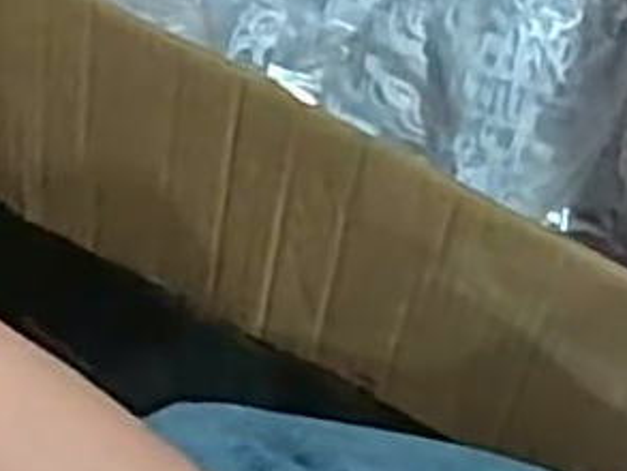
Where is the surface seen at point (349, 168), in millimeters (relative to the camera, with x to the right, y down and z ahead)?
(17, -29, 574)

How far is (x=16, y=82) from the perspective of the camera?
65.9cm

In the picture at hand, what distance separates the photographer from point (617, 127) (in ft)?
2.458

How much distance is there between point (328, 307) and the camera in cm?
63.3

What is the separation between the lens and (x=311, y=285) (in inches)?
24.90

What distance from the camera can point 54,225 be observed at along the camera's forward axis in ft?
2.293

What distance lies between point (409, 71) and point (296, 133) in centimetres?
24.1

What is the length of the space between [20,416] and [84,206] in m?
0.322

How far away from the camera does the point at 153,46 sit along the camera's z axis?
0.601 metres

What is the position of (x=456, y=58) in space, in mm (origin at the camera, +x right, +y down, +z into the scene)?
(83, -102, 760)

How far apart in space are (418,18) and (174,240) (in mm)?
225

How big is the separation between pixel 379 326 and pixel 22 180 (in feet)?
0.660

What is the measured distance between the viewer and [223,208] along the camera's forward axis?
635mm

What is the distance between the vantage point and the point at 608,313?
53.6cm

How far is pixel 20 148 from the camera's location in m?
0.684

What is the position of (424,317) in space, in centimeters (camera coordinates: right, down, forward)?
(5.1, 3.8, 60.3)

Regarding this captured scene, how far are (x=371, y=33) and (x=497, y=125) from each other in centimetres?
10.8
